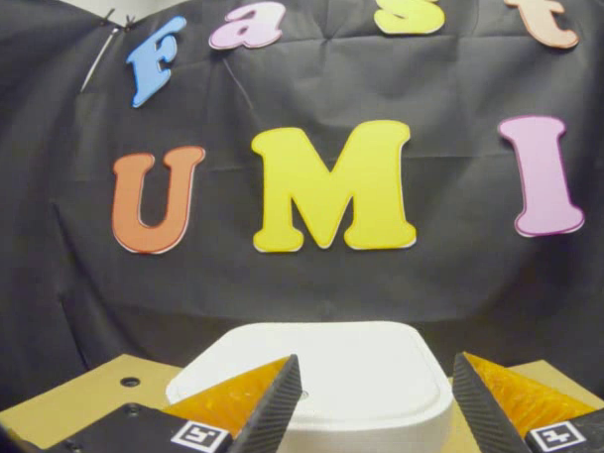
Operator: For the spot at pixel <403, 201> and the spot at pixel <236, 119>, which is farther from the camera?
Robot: spot at pixel <236, 119>
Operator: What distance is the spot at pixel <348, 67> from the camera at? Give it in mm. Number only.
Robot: 674
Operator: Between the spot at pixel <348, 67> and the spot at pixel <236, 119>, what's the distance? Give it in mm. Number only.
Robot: 305
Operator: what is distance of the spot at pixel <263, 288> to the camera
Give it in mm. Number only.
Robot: 697
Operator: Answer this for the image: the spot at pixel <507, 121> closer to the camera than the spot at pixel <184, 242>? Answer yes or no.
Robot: Yes
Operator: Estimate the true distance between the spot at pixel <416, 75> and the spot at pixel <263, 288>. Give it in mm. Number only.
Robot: 654
